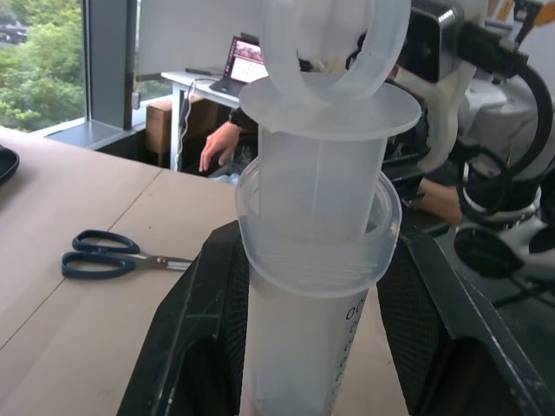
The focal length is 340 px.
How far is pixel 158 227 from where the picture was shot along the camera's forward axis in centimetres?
44.8

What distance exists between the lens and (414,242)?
3.06 inches

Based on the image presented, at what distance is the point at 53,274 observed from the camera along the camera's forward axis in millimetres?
339

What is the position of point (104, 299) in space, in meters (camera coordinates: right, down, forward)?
(-0.168, 0.085, 0.334)

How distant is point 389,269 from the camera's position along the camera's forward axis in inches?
3.32

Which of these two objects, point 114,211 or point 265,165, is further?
point 114,211

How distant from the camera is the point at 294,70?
0.07 meters

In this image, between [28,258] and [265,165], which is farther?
[28,258]

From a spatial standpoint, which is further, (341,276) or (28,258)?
(28,258)

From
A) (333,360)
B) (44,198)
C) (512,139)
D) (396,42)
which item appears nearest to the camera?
(396,42)

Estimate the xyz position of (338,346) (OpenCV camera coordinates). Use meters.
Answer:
(0.017, 0.037, 0.096)

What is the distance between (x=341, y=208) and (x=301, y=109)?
2.2cm

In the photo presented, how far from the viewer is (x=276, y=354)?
9.9 centimetres

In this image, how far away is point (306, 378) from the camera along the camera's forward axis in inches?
3.98

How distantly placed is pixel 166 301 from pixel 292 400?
0.211 ft

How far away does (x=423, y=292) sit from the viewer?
2.56 inches

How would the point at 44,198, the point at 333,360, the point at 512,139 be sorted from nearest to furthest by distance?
the point at 333,360, the point at 512,139, the point at 44,198

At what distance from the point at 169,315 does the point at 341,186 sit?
4.2cm

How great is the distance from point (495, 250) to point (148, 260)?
1.222ft

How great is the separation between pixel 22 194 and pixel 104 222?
110 millimetres

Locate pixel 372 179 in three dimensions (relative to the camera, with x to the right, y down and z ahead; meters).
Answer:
(0.020, -0.007, 0.072)

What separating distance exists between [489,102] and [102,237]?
15.75 inches

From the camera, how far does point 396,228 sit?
0.08 m
